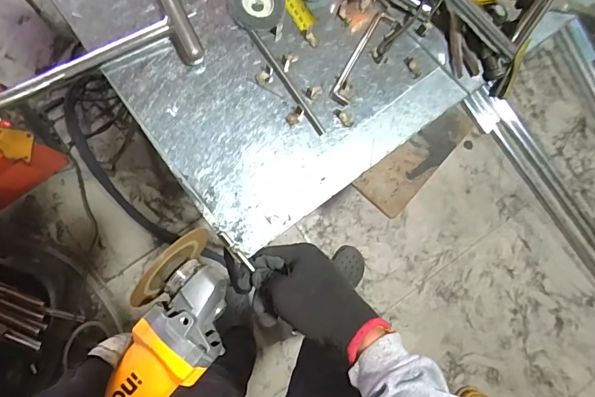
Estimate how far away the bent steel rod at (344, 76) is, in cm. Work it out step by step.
Opposite edges: (389, 14), (335, 102)
Actual size ≈ 12.3 cm
Apparent size = √((389 − 335)² + (102 − 14)²) = 103 px
Focal length ≈ 410 px
Depth = focal length × actual size / apparent size = 410 × 12.3 / 103 = 49.0 cm
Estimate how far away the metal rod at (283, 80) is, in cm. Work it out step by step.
Opposite edges: (248, 30), (323, 134)
Actual size ≈ 15.1 cm
Apparent size = √((323 − 248)² + (134 − 30)²) = 128 px
Depth = focal length × actual size / apparent size = 410 × 15.1 / 128 = 48.4 cm
